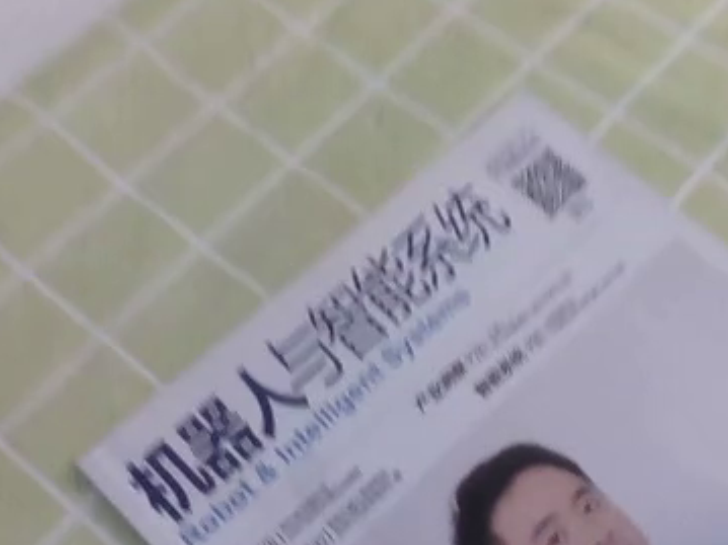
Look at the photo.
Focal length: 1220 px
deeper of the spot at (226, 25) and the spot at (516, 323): the spot at (226, 25)
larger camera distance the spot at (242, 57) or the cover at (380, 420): the spot at (242, 57)
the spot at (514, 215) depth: 0.483m
